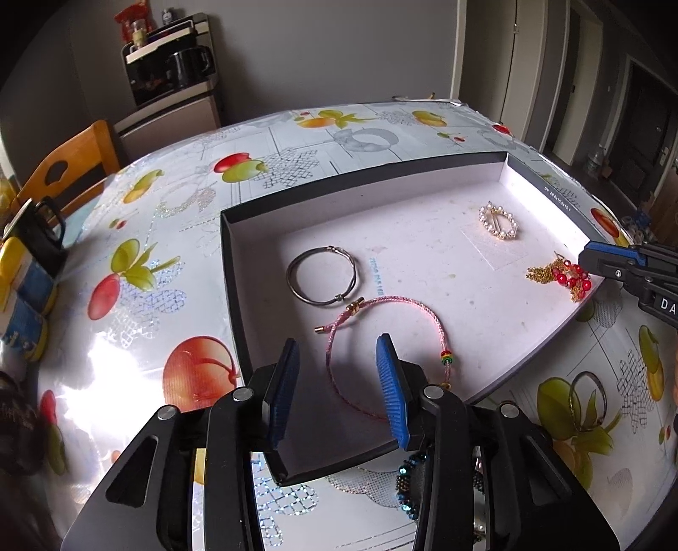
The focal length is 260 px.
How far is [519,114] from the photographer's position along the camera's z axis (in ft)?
4.81

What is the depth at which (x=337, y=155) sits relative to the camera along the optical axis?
28.8 cm

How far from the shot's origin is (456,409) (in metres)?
0.07

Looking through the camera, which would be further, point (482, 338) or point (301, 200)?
point (301, 200)

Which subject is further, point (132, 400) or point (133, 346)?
point (133, 346)

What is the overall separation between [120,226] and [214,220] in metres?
0.16

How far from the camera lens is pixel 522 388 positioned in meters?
0.12

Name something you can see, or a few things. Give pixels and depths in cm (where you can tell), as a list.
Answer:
- wooden chair [72,165]
- thin hoop [587,401]
- dark metal bangle [323,276]
- pearl hair clip [500,221]: 20.0 cm
- pink cord bracelet [442,334]
- beaded headband [413,479]: 10.1 cm

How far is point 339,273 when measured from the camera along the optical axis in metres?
0.18

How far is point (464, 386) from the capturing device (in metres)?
0.13

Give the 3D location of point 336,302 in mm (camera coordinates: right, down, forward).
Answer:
(-2, 14, 165)

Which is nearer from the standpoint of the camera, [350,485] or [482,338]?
[350,485]

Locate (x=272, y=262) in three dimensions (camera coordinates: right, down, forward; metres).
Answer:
(-0.049, -0.013, 0.186)

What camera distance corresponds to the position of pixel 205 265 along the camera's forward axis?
0.20m

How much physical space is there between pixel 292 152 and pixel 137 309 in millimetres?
253

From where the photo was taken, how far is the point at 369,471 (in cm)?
10.7

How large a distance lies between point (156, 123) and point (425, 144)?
35.33 inches

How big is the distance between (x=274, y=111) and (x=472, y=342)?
4.370 feet
